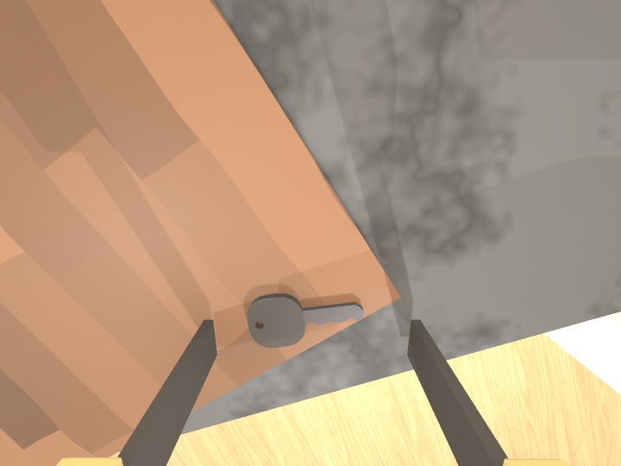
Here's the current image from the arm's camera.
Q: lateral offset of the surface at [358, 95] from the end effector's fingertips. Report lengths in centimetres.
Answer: Right 1.7 cm.
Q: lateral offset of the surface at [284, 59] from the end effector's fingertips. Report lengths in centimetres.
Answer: Left 1.0 cm.
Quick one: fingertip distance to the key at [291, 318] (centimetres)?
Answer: 1.3 cm.
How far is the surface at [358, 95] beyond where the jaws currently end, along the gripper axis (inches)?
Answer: 0.2 in.
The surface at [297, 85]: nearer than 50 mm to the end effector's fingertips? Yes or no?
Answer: No.
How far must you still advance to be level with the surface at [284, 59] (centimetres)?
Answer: 0.6 cm.
